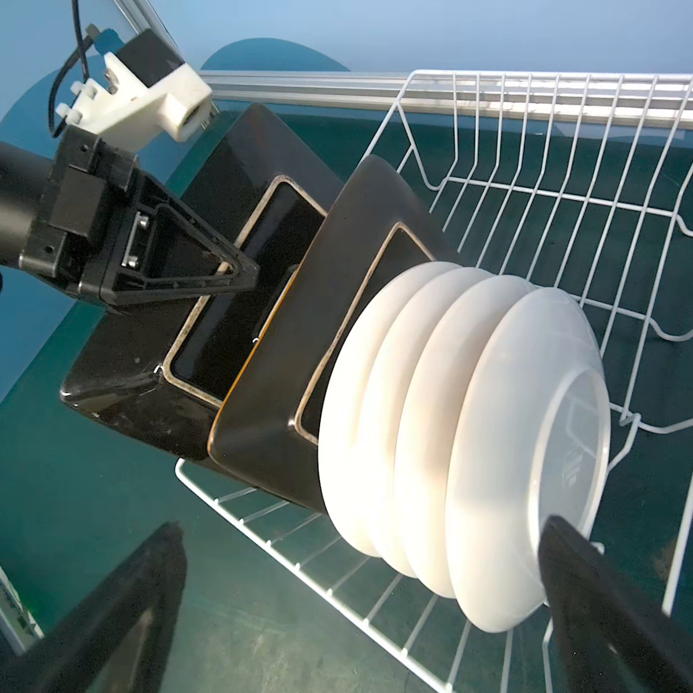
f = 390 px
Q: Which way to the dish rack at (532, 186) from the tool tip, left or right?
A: Right.
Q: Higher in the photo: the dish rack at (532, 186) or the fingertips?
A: The dish rack at (532, 186).
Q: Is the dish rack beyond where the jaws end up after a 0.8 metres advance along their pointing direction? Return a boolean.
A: False
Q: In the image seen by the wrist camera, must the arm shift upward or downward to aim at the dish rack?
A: Up.
